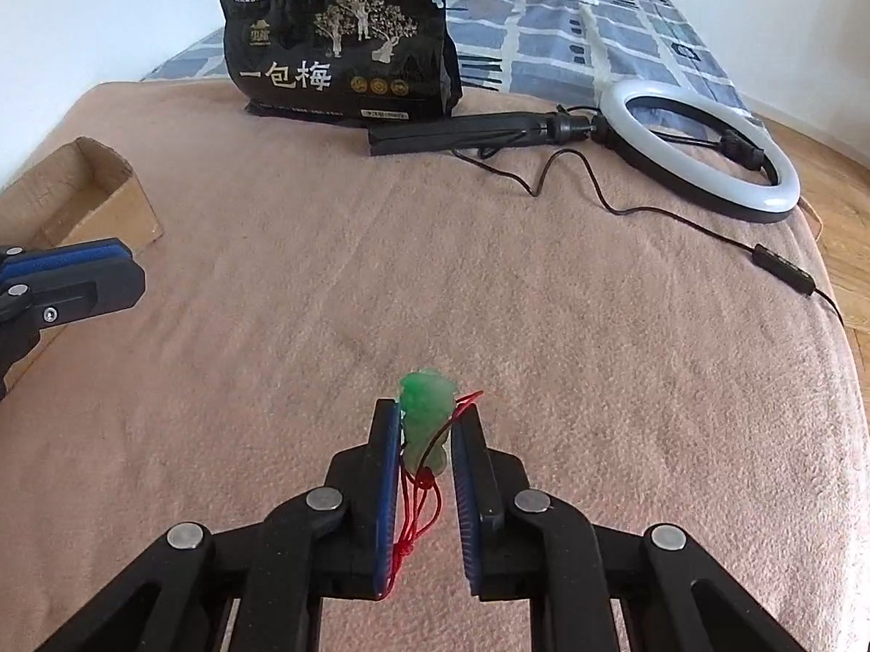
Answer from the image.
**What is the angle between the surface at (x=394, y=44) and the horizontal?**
69°

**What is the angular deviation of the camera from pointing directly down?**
35°

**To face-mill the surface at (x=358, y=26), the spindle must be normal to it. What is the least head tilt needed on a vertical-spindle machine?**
89°

